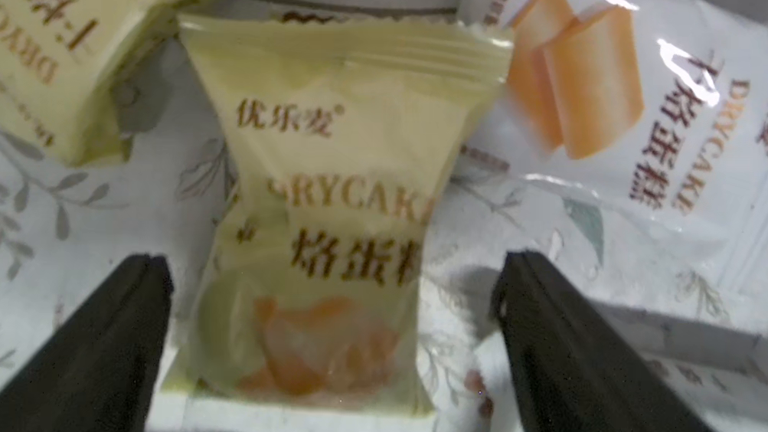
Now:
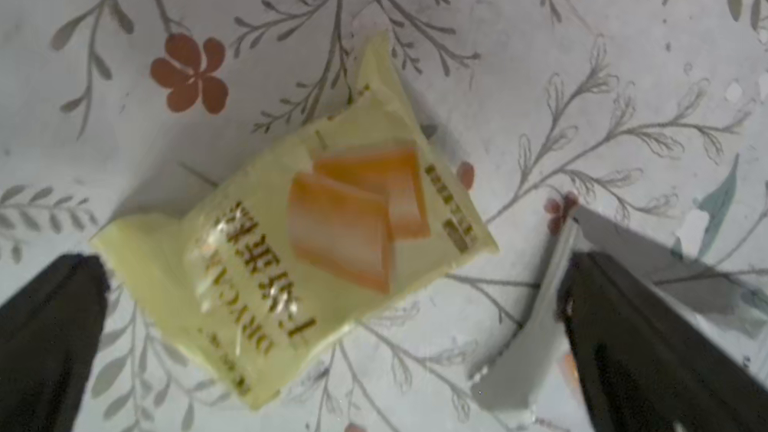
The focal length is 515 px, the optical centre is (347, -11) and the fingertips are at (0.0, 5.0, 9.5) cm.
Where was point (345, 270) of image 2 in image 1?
out of view
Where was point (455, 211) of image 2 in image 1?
out of view
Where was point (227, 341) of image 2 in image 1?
[8, 78]
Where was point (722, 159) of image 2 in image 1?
out of view
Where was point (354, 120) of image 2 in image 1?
out of view
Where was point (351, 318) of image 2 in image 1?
[138, 4]
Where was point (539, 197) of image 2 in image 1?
out of view
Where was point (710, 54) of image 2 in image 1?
out of view
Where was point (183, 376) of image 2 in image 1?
[39, 171]
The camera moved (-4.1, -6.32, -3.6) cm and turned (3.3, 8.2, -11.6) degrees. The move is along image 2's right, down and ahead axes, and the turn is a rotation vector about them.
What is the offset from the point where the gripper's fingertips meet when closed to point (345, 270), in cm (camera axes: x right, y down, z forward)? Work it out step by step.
Same point in image 1: out of view, so can't triangulate
Depth ≈ 10.8 cm
Right of the camera ≈ 0.0 cm
Down from the camera ≈ 5.5 cm
From the fingertips = (right, down, depth) - fingertips = (0.0, 5.5, 10.8) - (0.0, 5.0, 9.5) = (0.0, 0.5, 1.3) cm
Between the fingers? maybe
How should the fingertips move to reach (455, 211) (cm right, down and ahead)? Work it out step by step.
Same point in image 1: out of view, so can't triangulate
Depth ≈ 11.5 cm
Right of the camera ≈ 2.4 cm
Down from the camera ≈ 4.7 cm
From the fingertips = (right, down, depth) - fingertips = (2.4, 4.7, 11.5) - (0.0, 5.0, 9.5) = (2.4, -0.3, 2.0) cm
Between the fingers? no
